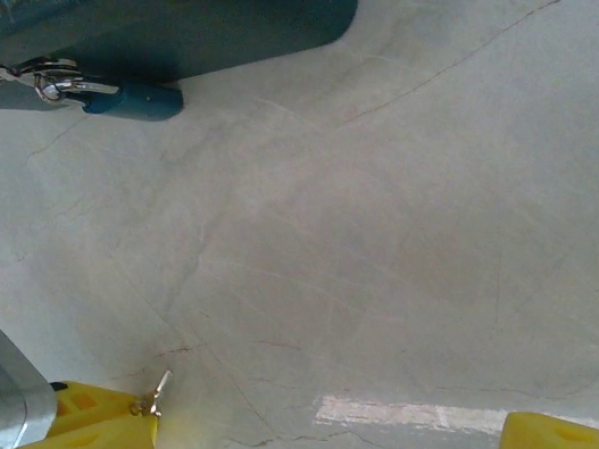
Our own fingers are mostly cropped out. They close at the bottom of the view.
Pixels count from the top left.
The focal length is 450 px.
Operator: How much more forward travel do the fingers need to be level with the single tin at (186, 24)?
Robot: 5 cm.
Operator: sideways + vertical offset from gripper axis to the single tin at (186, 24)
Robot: Left 3 cm, up 8 cm.
